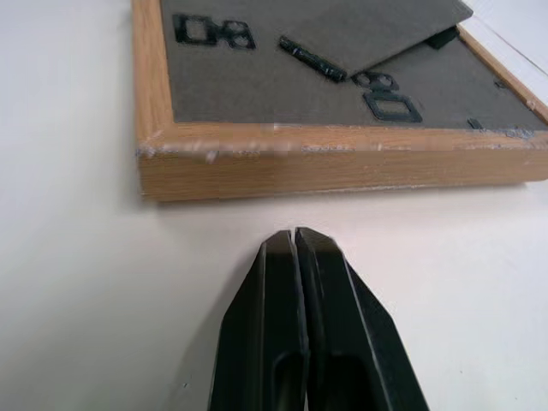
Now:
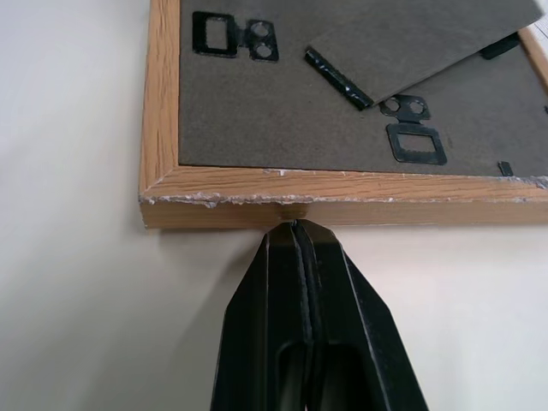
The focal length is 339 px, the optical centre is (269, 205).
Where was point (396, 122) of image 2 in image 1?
[370, 92]
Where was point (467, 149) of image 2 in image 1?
[437, 114]
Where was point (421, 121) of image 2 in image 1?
[392, 90]
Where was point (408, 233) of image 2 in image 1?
[388, 199]
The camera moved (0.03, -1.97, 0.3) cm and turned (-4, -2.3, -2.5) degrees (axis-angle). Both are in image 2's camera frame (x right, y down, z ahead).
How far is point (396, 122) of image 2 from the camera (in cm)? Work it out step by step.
Same point in image 1: (370, 92)
Lens distortion: small
Corrected for the turn = (370, 92) rotated by (4, 2.3, 2.5) degrees = (393, 68)
Parallax in y = 68 - 122 = -54 px
Pixels from centre = 68 - 205 = -137 px
Depth = (focal length * move down - pixels from centre * move ahead) / parallax = (339 * (-1.97) - (-137) * 0.3) / (-54) = (-667.83 - (-41.1)) / (-54) = -626.73 / (-54) = 11.6 cm
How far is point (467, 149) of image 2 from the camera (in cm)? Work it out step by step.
Same point in image 1: (437, 114)
Lens distortion: small
Corrected for the turn = (437, 114) rotated by (4, 2.3, 2.5) degrees = (463, 94)
Parallax in y = 94 - 149 = -55 px
Pixels from centre = 94 - 205 = -111 px
Depth = (focal length * move down - pixels from centre * move ahead) / parallax = (339 * (-1.97) - (-111) * 0.3) / (-55) = (-667.83 - (-33.3)) / (-55) = -634.53 / (-55) = 11.5 cm
